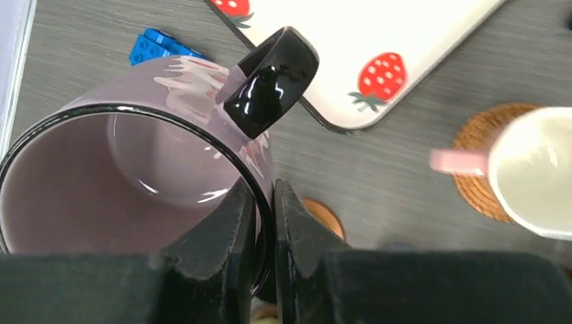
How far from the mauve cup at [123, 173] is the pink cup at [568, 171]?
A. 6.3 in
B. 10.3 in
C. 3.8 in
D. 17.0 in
B
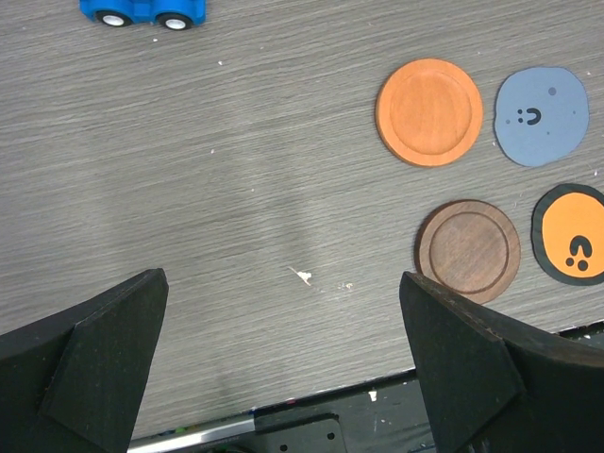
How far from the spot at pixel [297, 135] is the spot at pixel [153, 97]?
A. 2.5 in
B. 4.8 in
B
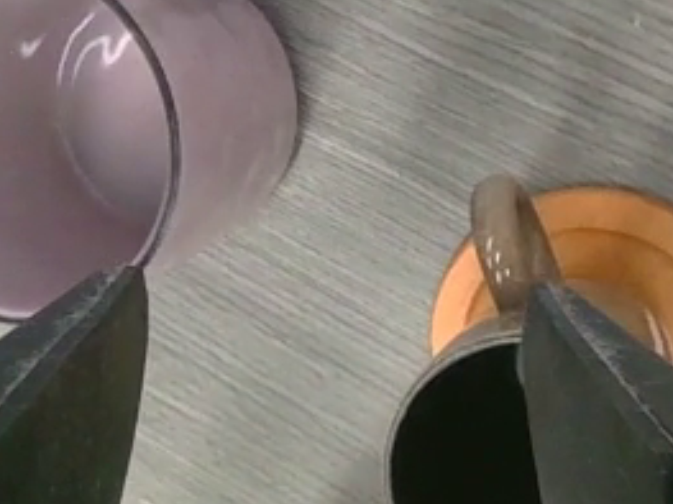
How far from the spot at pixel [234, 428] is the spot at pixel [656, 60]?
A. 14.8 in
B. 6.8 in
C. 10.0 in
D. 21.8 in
B
